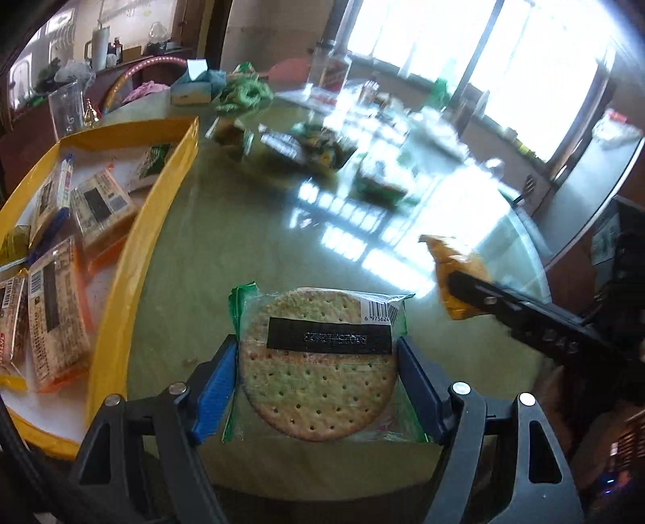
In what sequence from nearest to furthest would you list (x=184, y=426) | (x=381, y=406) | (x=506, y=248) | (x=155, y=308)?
(x=184, y=426), (x=381, y=406), (x=155, y=308), (x=506, y=248)

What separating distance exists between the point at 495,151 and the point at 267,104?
4.962 feet

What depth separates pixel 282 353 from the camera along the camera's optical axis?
0.324 feet

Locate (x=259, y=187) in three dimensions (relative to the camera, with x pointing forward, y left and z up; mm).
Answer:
(280, 73, 102)

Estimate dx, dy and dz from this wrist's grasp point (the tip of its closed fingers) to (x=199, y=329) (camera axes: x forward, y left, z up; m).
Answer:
(0.042, 0.093, -0.009)

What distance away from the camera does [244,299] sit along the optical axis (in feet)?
0.366

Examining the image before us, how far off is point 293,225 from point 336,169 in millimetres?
95

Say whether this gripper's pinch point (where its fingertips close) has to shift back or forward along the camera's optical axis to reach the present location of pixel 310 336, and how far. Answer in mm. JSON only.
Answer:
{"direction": "back", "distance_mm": 25}

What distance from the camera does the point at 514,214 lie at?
1.701 ft

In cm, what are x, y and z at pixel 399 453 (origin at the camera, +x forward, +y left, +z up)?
(15.2, -6.3, -14.4)

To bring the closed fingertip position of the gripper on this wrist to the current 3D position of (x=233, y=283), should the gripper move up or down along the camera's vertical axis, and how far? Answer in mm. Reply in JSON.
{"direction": "up", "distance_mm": 26}

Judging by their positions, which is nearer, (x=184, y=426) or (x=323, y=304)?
(x=184, y=426)

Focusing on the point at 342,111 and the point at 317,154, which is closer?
the point at 317,154

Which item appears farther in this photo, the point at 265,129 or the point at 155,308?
the point at 265,129

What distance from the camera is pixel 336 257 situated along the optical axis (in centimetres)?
25.2

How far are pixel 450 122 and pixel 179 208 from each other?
31.93 inches

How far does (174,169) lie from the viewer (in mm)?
175

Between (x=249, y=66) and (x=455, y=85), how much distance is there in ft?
4.346

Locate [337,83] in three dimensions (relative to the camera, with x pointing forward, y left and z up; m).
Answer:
(0.676, -0.060, 0.657)

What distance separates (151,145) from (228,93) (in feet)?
0.795

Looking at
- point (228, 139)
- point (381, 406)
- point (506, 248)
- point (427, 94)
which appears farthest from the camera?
point (427, 94)

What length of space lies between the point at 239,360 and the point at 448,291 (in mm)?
142

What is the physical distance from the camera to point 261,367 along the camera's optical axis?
0.310 feet

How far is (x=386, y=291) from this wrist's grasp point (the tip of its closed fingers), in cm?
13.3

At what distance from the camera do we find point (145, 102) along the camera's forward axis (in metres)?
0.346

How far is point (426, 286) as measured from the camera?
0.262 metres

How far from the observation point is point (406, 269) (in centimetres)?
26.9
